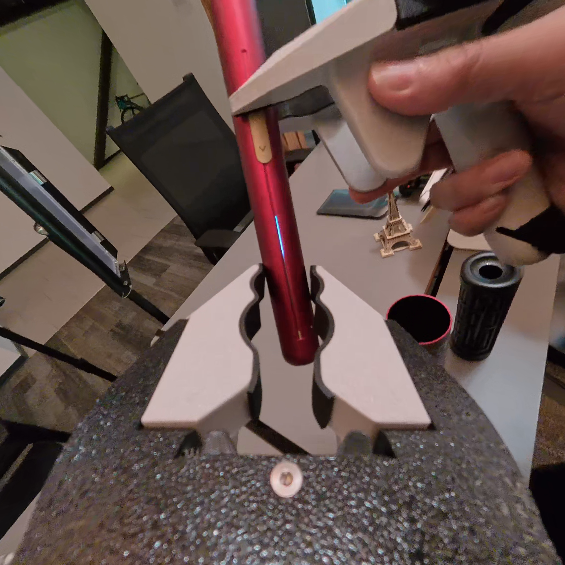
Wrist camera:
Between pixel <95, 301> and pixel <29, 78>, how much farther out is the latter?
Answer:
approx. 100.9 inches
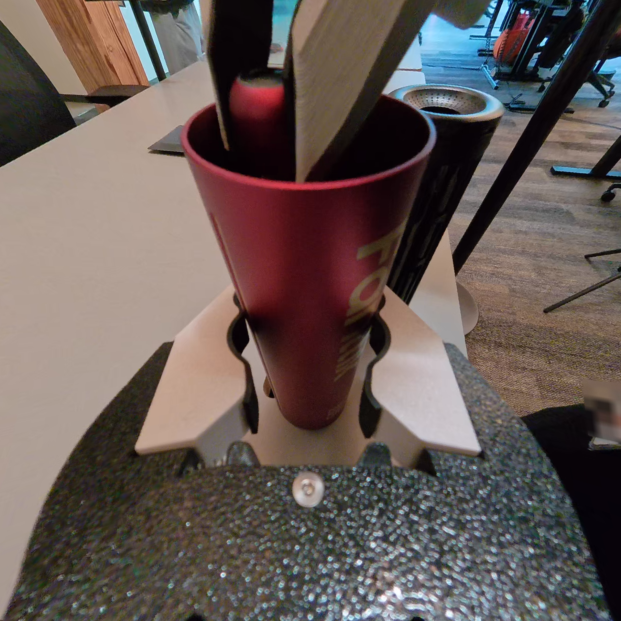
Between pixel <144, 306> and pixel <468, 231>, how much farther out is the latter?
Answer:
approx. 20.4 inches
